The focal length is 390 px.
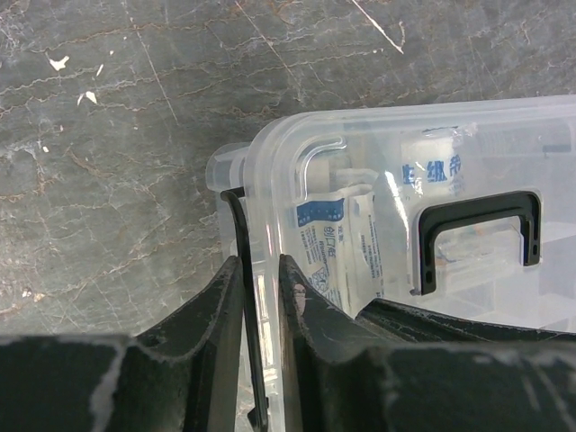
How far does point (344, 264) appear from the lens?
171 millimetres

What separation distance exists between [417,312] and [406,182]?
2.27 inches

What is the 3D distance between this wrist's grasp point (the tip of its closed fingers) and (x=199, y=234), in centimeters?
13.2

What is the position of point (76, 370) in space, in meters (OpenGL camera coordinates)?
(-0.018, -0.013, -0.032)

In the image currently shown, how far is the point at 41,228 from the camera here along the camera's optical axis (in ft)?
0.750

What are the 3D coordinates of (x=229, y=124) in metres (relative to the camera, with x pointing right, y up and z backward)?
(-0.041, 0.064, -0.270)

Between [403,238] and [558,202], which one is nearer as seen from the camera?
[403,238]

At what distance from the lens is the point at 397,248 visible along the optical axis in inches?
6.97

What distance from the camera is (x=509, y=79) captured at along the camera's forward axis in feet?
1.237

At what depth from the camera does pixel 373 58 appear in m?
0.313

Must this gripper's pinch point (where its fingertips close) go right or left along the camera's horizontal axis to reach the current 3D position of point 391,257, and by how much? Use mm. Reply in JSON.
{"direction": "right", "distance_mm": 57}

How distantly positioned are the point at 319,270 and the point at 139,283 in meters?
0.145

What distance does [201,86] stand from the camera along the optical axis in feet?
0.851

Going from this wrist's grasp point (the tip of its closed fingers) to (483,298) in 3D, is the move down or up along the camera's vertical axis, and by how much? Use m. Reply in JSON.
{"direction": "down", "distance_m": 0.022}

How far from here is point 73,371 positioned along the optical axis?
0.031 metres

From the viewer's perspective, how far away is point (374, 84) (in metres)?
0.316

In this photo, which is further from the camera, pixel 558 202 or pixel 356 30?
pixel 356 30

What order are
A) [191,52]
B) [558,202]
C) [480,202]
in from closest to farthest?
[480,202]
[558,202]
[191,52]

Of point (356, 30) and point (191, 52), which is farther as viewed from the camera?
point (356, 30)

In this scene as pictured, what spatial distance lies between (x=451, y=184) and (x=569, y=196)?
0.086 meters

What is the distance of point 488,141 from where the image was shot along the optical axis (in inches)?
7.45

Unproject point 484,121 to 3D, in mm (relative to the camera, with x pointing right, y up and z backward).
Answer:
(91, 44, -186)

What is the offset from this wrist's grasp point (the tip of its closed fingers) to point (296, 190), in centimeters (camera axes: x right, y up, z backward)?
(1.4, 2.9, -0.9)

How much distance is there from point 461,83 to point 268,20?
0.186 meters

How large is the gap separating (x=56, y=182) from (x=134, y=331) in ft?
0.362

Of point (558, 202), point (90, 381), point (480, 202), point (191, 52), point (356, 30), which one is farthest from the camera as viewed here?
point (356, 30)
